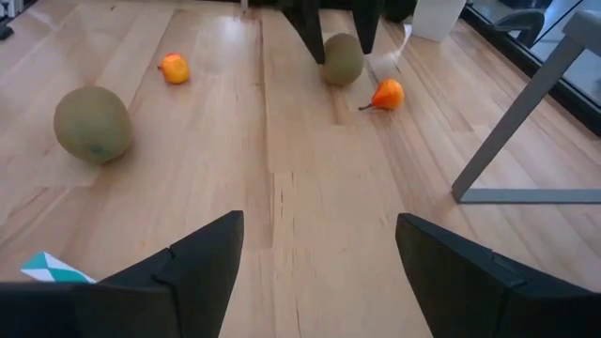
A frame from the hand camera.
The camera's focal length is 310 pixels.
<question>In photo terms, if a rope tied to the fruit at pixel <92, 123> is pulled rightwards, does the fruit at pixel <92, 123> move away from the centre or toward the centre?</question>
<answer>Toward the centre.</answer>
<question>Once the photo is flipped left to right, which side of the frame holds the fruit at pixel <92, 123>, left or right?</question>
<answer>Right.</answer>
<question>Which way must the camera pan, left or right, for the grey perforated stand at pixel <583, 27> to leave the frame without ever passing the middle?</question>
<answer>Left.</answer>
